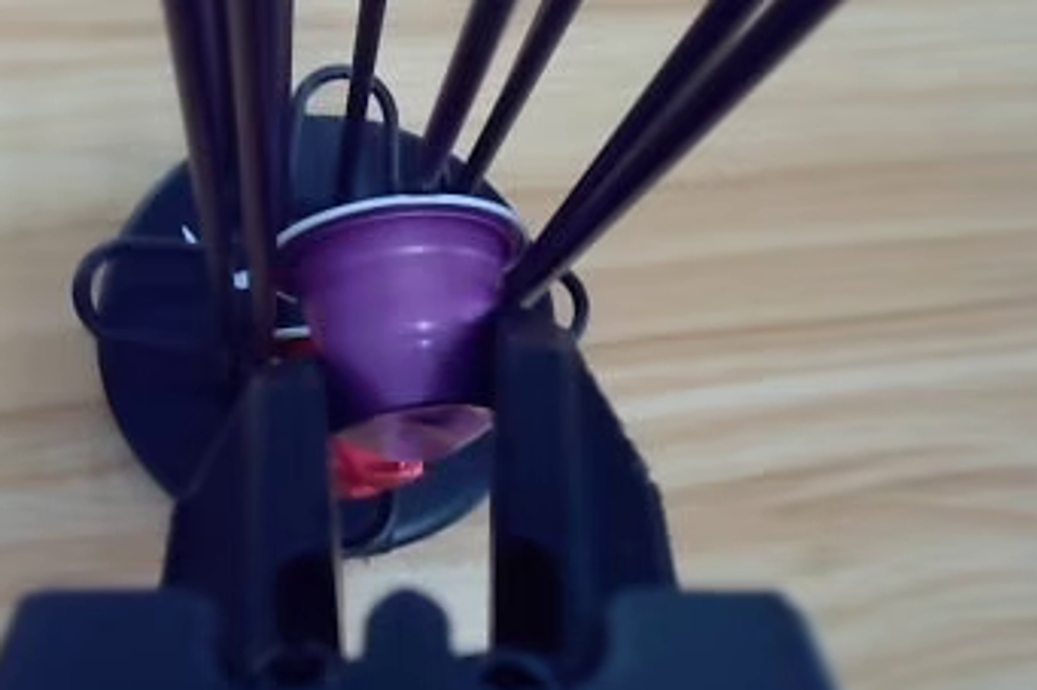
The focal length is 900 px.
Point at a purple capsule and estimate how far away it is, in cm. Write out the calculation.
Pixel: (399, 287)
Opposite edges: (390, 196), (431, 405)
Size in pixels = √((431 - 390)² + (405 - 196)²) = 213 px
Physical size ≈ 2.9 cm
Depth = focal length · physical size / size in pixels = 900 · 2.9 / 213 = 12.3 cm
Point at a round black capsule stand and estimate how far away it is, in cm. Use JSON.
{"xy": [144, 375], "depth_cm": 21.5}
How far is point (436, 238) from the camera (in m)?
0.124
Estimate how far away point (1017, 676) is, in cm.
23.6
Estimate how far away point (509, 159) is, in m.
0.249
